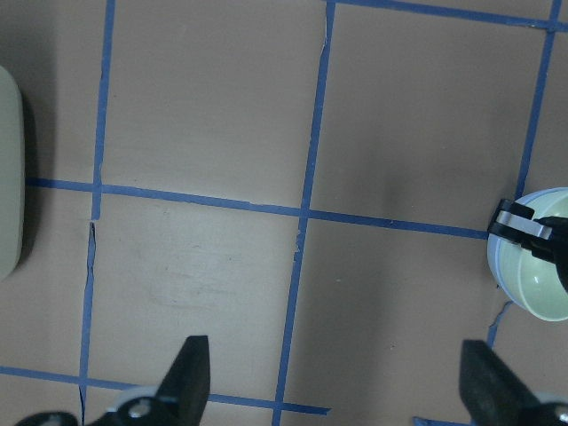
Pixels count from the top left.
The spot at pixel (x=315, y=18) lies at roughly 45.2 centimetres from the camera.
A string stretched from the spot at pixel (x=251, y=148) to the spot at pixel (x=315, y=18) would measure 15.9 centimetres.
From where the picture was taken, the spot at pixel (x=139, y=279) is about 49.1 centimetres away.
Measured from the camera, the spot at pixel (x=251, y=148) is 47.0 centimetres away.
